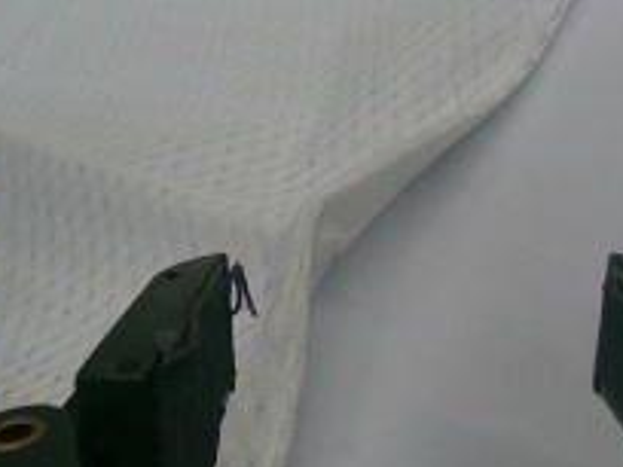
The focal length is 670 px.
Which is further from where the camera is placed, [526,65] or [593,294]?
[526,65]

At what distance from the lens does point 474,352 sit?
6.17 inches

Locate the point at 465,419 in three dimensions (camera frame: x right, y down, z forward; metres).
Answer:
(0.035, 0.043, 0.148)

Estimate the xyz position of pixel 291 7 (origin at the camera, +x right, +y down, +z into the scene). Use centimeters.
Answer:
(-0.7, -8.2, 24.7)

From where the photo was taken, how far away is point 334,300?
0.17m

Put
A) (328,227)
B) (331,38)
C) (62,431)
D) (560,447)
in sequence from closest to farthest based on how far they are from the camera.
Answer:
(62,431)
(560,447)
(328,227)
(331,38)

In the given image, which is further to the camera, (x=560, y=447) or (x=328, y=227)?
(x=328, y=227)

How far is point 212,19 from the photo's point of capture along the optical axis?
0.25m

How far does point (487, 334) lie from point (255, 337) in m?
0.06

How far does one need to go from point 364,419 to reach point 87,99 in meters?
0.15

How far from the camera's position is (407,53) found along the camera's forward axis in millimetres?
221

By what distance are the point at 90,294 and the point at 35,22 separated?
0.459 feet

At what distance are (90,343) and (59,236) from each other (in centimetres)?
3.9

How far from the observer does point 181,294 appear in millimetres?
89

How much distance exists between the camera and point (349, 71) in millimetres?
221

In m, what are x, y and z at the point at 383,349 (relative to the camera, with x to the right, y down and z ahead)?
(0.018, 0.029, 0.161)

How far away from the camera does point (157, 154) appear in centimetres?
21.3

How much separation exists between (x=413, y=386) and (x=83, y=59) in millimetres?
176

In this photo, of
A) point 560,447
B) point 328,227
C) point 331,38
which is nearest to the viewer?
point 560,447

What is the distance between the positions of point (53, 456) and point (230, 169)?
5.70 inches

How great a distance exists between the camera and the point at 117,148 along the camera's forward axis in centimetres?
21.9

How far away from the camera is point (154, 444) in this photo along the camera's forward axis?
7.0 cm

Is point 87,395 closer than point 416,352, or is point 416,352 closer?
point 87,395
